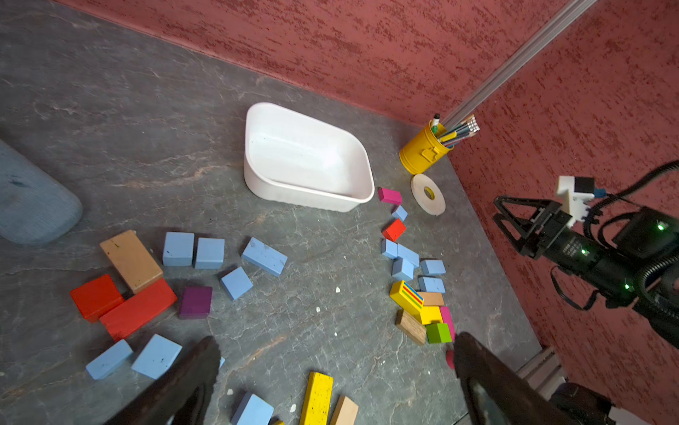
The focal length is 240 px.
> One statement says the wood block @ (x=138, y=267) is right of the image centre; another says it is left. Which should be accepted, the first or the second? Answer in JSON.
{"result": "the second"}
> Suppose the purple block @ (x=196, y=300) gets nudged to the right in the picture; would it end up more centred? Answer in JSON.
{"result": "yes"}
> Suppose the image were accidentally flipped left-to-right. On which side of centre would the blue cube @ (x=210, y=247) then be, left or right? Answer in JSON.
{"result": "right"}
